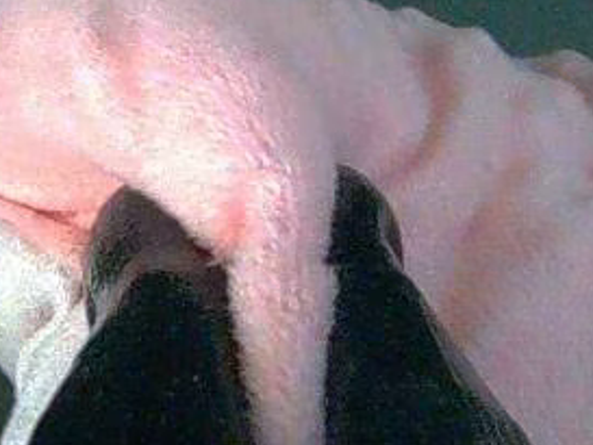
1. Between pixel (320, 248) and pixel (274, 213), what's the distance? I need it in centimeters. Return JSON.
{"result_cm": 0.5}
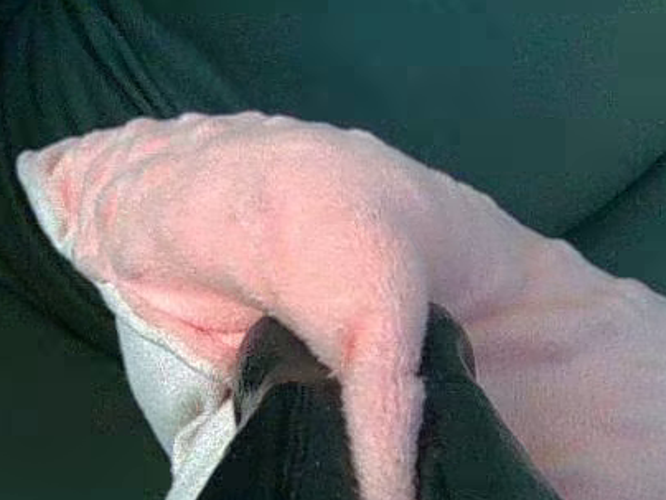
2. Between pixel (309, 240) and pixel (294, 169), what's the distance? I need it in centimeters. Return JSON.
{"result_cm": 1.8}
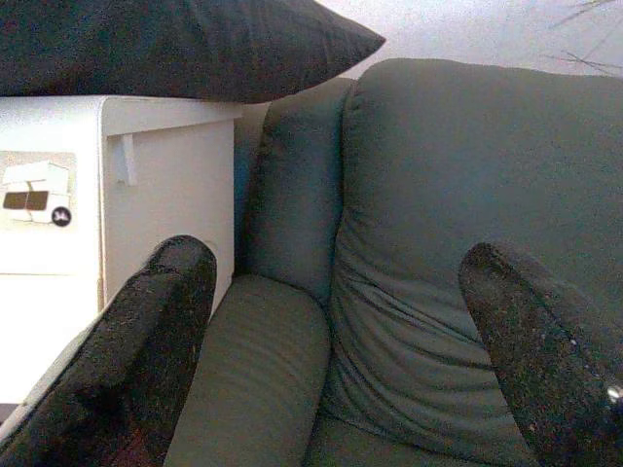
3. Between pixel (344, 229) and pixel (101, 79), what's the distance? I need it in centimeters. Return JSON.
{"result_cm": 39.1}
